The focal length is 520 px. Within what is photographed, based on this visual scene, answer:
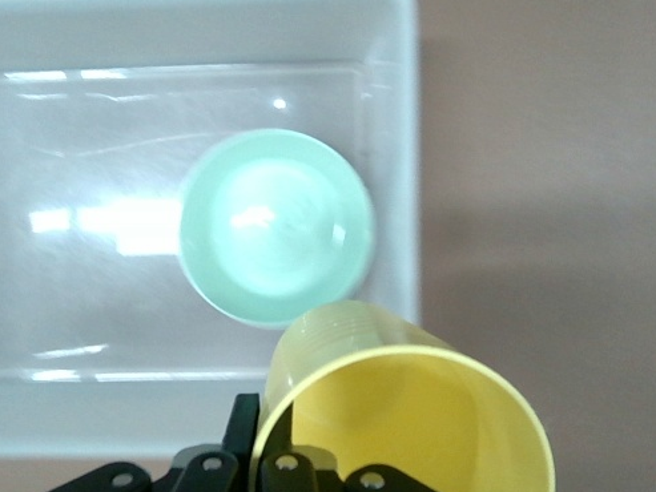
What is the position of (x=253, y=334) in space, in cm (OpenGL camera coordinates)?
(-5.3, -6.2, -36.1)

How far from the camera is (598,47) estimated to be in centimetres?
35.7

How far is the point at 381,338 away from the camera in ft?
0.439

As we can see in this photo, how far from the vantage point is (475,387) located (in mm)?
166

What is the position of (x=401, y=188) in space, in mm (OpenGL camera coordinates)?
(37, 29, -266)

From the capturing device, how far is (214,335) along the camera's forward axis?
360 mm

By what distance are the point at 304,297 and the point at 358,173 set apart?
93 mm

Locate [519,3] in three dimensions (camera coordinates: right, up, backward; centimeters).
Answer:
(12.8, 16.3, -35.3)

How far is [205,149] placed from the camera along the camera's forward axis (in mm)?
352

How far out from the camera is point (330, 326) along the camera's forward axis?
152 mm

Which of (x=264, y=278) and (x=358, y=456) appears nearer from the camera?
(x=358, y=456)

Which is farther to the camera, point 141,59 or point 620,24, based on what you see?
point 620,24

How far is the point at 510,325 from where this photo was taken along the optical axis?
0.366 m

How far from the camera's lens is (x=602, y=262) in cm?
36.6

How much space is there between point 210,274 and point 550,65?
0.886 feet

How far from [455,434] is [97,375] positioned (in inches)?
10.91

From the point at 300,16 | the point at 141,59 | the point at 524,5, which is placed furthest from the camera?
the point at 524,5

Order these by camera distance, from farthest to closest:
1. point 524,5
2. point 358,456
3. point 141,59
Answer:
point 524,5 > point 141,59 > point 358,456

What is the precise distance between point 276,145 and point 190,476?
0.259m

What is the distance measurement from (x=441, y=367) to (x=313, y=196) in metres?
0.191

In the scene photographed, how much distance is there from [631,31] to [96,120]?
1.204ft

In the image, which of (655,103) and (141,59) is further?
(655,103)

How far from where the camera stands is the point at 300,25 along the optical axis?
0.963ft
